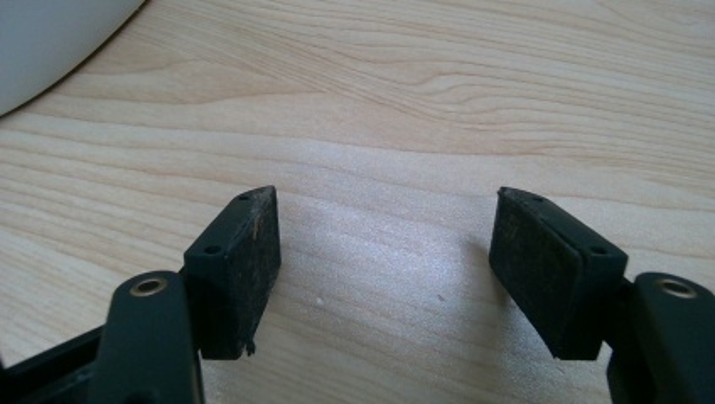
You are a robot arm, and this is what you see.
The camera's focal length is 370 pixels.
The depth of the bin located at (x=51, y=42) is 129 mm.
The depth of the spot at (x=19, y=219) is 112 mm.
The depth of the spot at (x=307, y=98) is 136 mm.
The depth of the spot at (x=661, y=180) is 121 mm.
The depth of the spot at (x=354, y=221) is 112 mm.
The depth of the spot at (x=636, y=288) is 62 mm.
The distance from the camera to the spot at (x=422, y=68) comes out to 145 mm.
